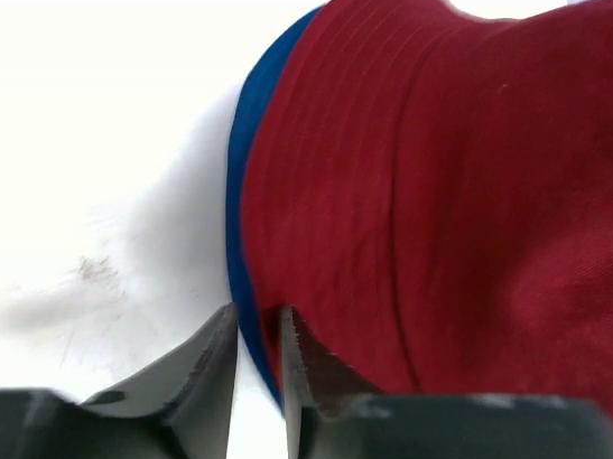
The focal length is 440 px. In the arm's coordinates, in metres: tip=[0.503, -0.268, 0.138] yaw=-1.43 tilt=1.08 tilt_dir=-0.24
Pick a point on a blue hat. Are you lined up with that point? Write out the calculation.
Blue hat: pixel (260, 84)
Spot straight below the gripper: (256, 312)
Gap right in the image ≈ 0.009 m
Gap up in the image ≈ 0.089 m
Image right, in the arm's axes = (cos(yaw), sin(yaw)) = (cos(-1.43), sin(-1.43)) = (0.140, -0.990)
Image up, in the arm's axes = (-sin(yaw), cos(yaw)) = (0.990, 0.140)
Move = gap right × image right + gap up × image up = 0.009 × (0.140, -0.990) + 0.089 × (0.990, 0.140) = (0.089, 0.004) m
Target = tip + move = (0.503, -0.268) + (0.089, 0.004) = (0.592, -0.264) m
Distance to move = √(0.089² + 0.004²) = 0.089 m
Lined up (within 0.02 m)? 0.089 ≥ 0.02, so no
